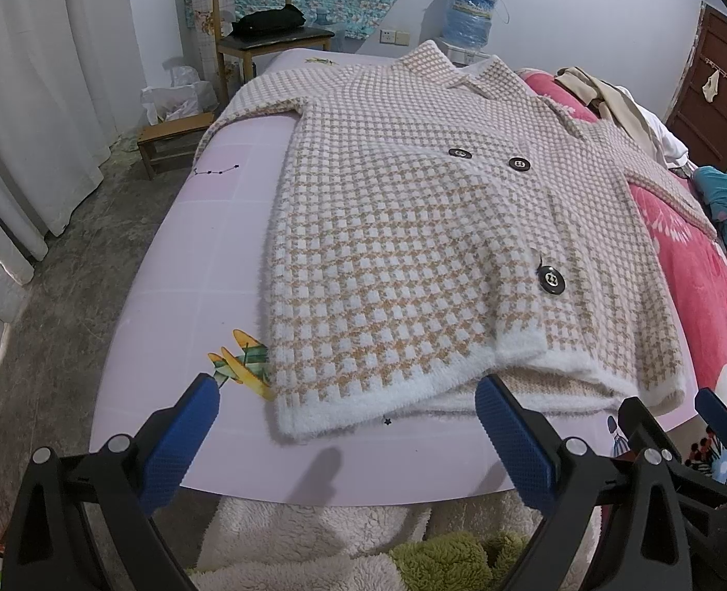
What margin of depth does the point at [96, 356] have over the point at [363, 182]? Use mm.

337mm

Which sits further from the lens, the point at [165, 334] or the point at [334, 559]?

The point at [165, 334]

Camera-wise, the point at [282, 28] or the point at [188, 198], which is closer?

The point at [188, 198]

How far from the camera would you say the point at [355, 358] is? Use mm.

175mm

